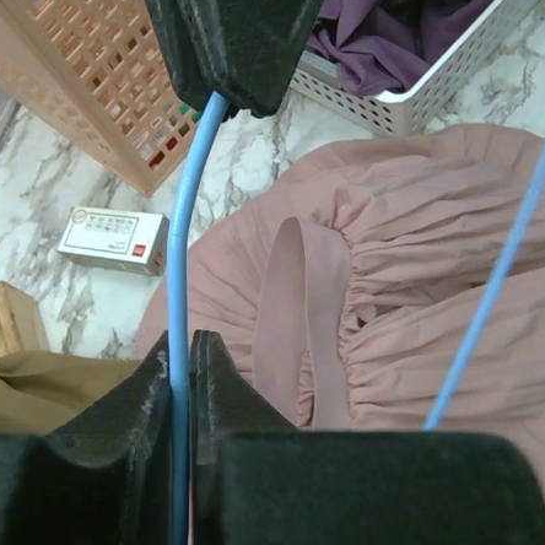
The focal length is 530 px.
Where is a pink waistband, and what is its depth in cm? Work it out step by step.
Position in the image: (308, 264)
Opposite edges: (255, 323), (339, 323)
Size in pixels = 339 - 255 = 84 px
Actual size ~ 6.1 cm
Distance = focal length * actual size / size in pixels = 530 * 6.1 / 84 = 38.5 cm
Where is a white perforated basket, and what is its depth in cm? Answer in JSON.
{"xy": [390, 113], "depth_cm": 46.4}
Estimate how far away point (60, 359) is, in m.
0.478
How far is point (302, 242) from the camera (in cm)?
40.3
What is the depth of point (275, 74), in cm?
9.7
